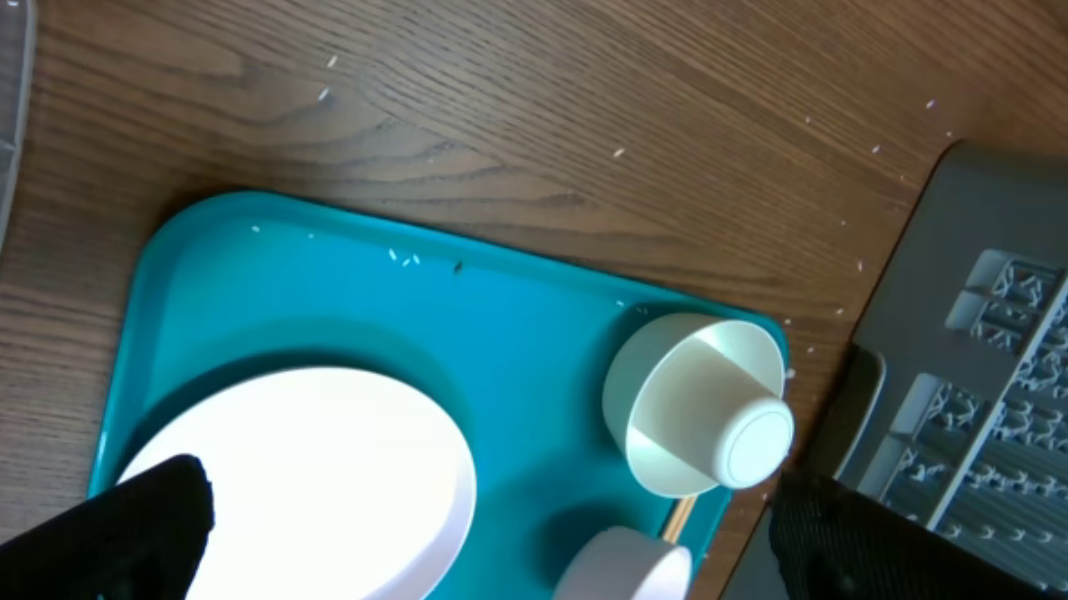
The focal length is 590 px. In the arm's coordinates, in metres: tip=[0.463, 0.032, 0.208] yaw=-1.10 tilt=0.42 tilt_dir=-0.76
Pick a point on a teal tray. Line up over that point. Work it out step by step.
Teal tray: pixel (283, 283)
Spot straight below the gripper: (321, 222)
Error right in the image ≈ -0.019 m
Error up in the image ≈ -0.029 m
Image right, in the arm's axes = (cos(yaw), sin(yaw)) = (cos(-1.10), sin(-1.10)) = (0.454, -0.891)
Image up, in the arm's axes = (-sin(yaw), cos(yaw)) = (0.891, 0.454)
Move = error right * image right + error up * image up = -0.019 * (0.454, -0.891) + (-0.029) * (0.891, 0.454) = (-0.034, 0.004) m
Target = tip + move = (0.463, 0.032) + (-0.034, 0.004) = (0.429, 0.036) m
Distance to move = sqrt((-0.034)^2 + 0.004^2) = 0.034 m
Lined up before the move (within 0.02 m)? 0.034 >= 0.02, so no
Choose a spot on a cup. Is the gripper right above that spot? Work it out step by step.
Cup: pixel (630, 568)
Spot straight below the gripper: (321, 222)
Error right in the image ≈ 0.159 m
Error up in the image ≈ -0.218 m
Image right, in the arm's axes = (cos(yaw), sin(yaw)) = (cos(-1.10), sin(-1.10)) = (0.454, -0.891)
Image up, in the arm's axes = (-sin(yaw), cos(yaw)) = (0.891, 0.454)
Move = error right * image right + error up * image up = 0.159 * (0.454, -0.891) + (-0.218) * (0.891, 0.454) = (-0.122, -0.241) m
Target = tip + move = (0.463, 0.032) + (-0.122, -0.241) = (0.341, -0.209) m
Distance to move = sqrt((-0.122)^2 + (-0.241)^2) = 0.270 m
Lined up (within 0.02 m)? 0.270 >= 0.02, so no
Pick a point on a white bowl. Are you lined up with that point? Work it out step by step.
White bowl: pixel (332, 450)
Spot straight below the gripper: (321, 222)
Error right in the image ≈ -0.004 m
Error up in the image ≈ -0.120 m
Image right, in the arm's axes = (cos(yaw), sin(yaw)) = (cos(-1.10), sin(-1.10)) = (0.454, -0.891)
Image up, in the arm's axes = (-sin(yaw), cos(yaw)) = (0.891, 0.454)
Move = error right * image right + error up * image up = -0.004 * (0.454, -0.891) + (-0.120) * (0.891, 0.454) = (-0.109, -0.051) m
Target = tip + move = (0.463, 0.032) + (-0.109, -0.051) = (0.354, -0.019) m
Distance to move = sqrt((-0.109)^2 + (-0.051)^2) = 0.120 m
Lined up (within 0.02 m)? 0.120 >= 0.02, so no
